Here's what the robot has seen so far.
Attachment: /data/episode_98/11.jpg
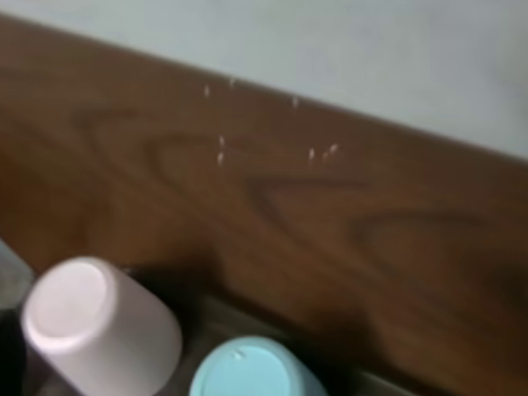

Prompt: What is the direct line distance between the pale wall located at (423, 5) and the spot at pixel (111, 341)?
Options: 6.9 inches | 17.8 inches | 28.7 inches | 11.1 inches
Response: 11.1 inches

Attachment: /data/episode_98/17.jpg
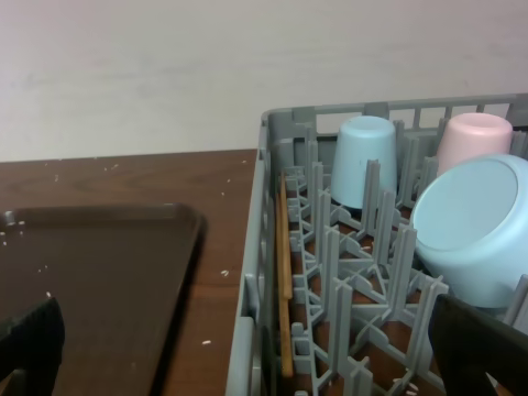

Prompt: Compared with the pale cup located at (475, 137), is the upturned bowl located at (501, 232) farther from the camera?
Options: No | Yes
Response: No

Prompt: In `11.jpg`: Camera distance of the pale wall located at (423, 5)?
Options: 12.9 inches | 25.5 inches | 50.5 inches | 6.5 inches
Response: 12.9 inches

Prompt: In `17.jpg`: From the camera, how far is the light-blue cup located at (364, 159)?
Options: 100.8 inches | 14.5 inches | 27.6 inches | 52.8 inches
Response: 14.5 inches

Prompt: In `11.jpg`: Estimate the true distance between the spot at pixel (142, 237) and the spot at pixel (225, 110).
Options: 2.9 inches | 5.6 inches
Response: 5.6 inches

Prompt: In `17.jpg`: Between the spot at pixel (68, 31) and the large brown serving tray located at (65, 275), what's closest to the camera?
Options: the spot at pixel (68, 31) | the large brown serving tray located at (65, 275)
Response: the large brown serving tray located at (65, 275)

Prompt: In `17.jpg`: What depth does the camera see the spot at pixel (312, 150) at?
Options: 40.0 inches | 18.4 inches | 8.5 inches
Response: 18.4 inches

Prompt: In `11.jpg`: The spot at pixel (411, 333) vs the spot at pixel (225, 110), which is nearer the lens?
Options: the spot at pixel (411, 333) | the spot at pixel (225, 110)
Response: the spot at pixel (411, 333)

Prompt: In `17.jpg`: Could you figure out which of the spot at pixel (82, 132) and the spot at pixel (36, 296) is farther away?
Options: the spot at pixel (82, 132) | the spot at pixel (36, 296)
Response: the spot at pixel (82, 132)

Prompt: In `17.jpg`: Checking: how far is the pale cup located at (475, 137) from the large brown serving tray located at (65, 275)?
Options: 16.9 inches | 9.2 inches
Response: 16.9 inches

